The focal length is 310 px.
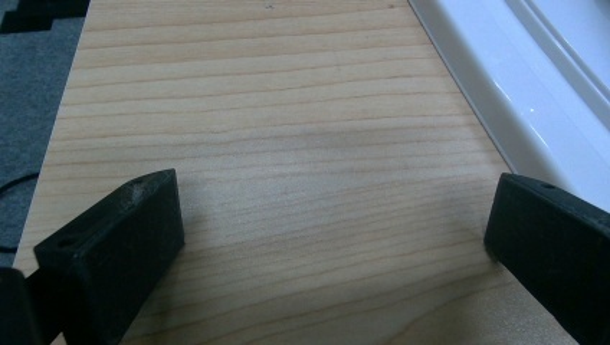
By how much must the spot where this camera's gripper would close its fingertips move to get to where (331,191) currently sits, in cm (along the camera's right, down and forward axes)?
(-0.1, -0.1, -1.0)

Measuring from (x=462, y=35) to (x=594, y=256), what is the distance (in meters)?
0.09

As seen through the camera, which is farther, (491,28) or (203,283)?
(491,28)

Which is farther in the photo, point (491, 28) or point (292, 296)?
point (491, 28)

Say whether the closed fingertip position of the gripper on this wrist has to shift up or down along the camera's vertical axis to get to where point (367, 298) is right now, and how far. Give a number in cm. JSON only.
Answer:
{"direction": "down", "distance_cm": 2.9}

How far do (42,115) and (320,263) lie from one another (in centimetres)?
100.5

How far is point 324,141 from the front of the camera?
0.366ft

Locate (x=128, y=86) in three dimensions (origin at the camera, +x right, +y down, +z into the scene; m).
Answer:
(-0.069, -0.034, 0.122)

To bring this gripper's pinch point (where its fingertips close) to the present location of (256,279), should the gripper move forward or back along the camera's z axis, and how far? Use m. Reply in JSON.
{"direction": "back", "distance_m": 0.021}

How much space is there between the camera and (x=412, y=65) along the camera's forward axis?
0.13 metres

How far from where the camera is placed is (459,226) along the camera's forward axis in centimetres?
9.9

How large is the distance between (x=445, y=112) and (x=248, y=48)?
3.27 inches

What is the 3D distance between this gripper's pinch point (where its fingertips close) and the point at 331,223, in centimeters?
1.7

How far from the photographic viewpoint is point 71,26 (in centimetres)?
93.4

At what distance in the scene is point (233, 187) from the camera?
10.4cm

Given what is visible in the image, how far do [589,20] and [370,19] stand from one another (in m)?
0.10

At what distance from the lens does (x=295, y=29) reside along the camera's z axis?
135 millimetres

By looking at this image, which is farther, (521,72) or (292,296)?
(521,72)

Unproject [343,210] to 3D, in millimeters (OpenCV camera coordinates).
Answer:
(12, 12, 101)

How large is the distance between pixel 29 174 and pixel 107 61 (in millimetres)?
841

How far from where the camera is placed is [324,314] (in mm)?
88

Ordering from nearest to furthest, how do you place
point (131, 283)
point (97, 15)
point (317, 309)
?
point (131, 283) → point (317, 309) → point (97, 15)

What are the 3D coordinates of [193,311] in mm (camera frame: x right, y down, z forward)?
(-32, 39, 89)

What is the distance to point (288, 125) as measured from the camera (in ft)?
0.38

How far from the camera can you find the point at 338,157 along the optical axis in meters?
0.11

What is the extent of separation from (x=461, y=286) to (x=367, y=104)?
6.9 centimetres

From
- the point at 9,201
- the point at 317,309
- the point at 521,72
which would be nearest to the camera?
the point at 317,309
